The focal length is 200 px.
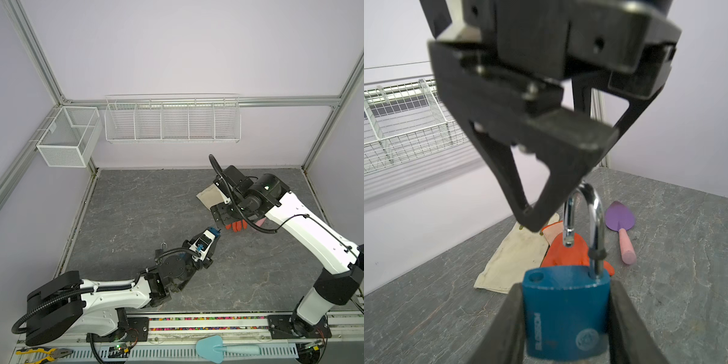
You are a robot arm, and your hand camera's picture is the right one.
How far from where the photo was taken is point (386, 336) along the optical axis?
40.1 cm

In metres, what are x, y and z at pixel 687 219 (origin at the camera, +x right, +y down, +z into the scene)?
(0.329, 0.081, 0.450)

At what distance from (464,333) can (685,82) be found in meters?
0.725

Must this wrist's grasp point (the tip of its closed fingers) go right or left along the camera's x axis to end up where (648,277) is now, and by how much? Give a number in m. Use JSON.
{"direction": "right", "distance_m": 0.177}

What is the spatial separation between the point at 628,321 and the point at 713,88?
2.014ft

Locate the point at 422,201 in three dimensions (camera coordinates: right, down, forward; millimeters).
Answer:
(-325, 47, 573)

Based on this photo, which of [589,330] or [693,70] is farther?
[693,70]

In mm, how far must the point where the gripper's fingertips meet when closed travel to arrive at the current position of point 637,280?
327

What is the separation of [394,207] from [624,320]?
62.3 centimetres

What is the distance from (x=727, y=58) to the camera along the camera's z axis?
1.415 ft

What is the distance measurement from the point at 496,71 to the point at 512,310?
77 mm

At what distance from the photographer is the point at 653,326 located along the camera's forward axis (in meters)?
0.287

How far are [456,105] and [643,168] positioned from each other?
725mm

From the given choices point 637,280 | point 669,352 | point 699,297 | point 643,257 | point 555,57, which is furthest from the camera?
point 643,257

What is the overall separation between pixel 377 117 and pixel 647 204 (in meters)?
0.676

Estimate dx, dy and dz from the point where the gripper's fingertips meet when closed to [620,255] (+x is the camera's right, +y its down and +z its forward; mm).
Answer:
(148, 92, 319)

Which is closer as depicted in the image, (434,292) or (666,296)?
(666,296)

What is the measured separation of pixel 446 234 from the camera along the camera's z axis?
0.611 meters

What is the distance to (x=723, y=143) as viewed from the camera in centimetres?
48.4

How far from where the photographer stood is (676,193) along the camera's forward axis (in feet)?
1.795

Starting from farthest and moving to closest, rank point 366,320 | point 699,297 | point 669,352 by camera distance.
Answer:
point 366,320, point 699,297, point 669,352

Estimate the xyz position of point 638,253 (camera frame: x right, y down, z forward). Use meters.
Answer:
(0.191, 0.136, 0.405)

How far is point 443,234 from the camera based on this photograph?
60.8 centimetres

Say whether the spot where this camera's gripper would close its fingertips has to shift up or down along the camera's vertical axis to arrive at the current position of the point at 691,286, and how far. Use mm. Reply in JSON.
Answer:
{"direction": "down", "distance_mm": 112}

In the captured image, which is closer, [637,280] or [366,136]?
[637,280]

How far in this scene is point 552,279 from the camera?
0.280ft

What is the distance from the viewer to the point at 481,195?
0.648m
